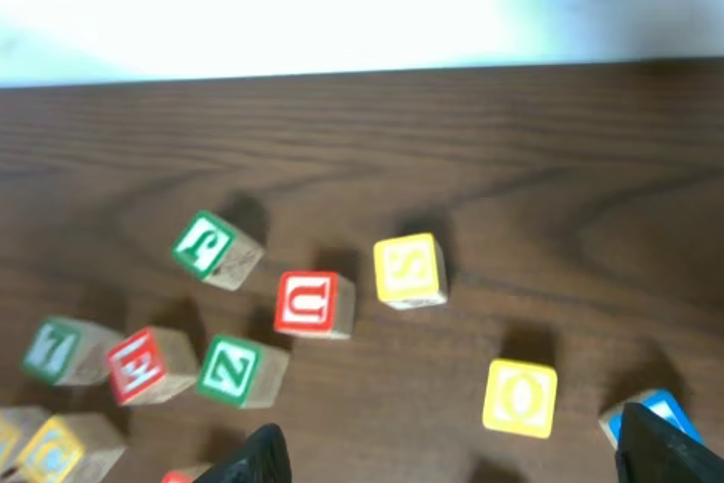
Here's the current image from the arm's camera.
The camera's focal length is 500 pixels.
1. Horizontally speaking, is the yellow block at (50, 455) right of the tool tip?
[1] No [2] Yes
[1] No
2. Would the hand remain short of the yellow cube at (521, 398) following a 5.7 cm forward move along its axis?
[1] Yes [2] No
[1] Yes
3. The yellow cube at (521, 398) on the left side of the tool?
[1] Yes [2] No
[2] No
